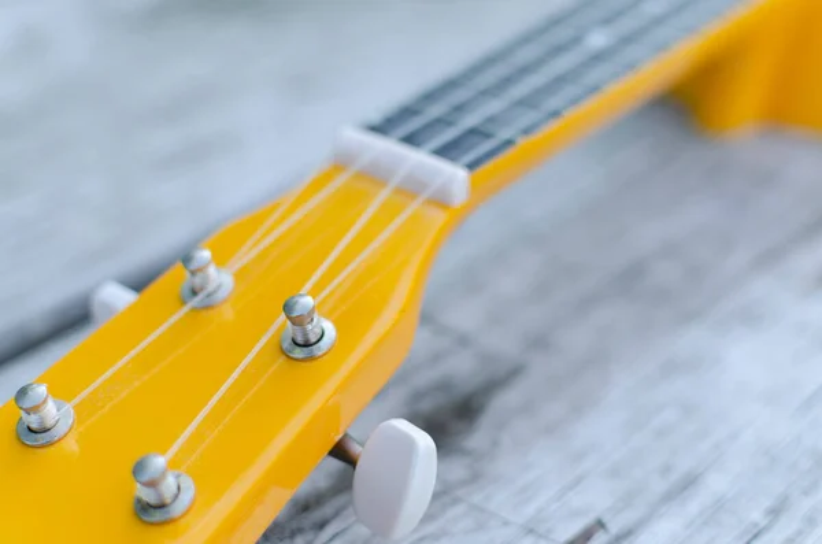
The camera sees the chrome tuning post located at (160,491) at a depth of 23 cm.
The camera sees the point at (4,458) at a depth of 25 cm.
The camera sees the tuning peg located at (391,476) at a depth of 25 cm.
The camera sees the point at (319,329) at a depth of 26 cm.
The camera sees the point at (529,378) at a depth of 32 cm.
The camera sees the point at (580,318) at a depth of 34 cm.
